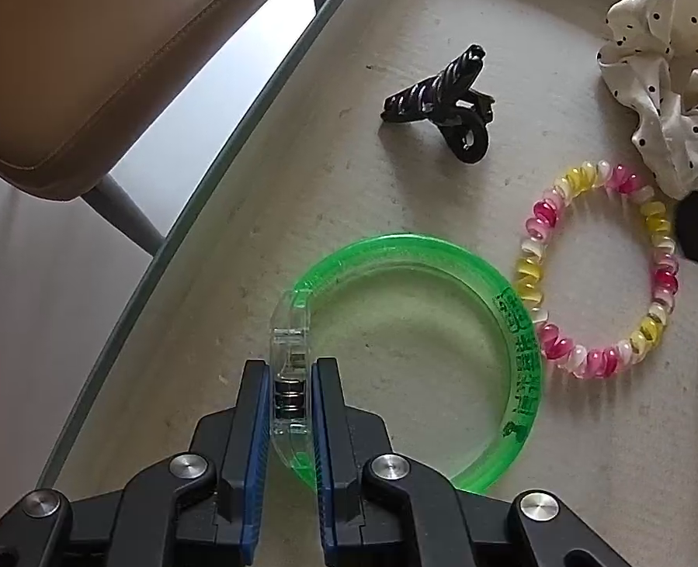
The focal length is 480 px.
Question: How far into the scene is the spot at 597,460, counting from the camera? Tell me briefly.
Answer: The spot at 597,460 sits 13.0cm from the camera.

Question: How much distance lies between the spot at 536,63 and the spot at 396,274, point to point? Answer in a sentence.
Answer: The distance separating the spot at 536,63 and the spot at 396,274 is roughly 10.5cm.

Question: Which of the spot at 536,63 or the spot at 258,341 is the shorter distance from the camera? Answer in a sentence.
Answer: Comparing the spot at 536,63 with the spot at 258,341, the nearer to the camera is the spot at 258,341.

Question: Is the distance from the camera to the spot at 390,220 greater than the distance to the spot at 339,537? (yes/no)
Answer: yes

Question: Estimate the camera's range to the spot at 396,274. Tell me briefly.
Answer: The spot at 396,274 appears at a camera distance of 13.9cm.

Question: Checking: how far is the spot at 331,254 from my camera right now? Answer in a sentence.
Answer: Along the camera's viewing axis, the spot at 331,254 is 14.1cm out.

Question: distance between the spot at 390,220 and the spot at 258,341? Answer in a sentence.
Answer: A string stretched from the spot at 390,220 to the spot at 258,341 would measure 5.4cm.

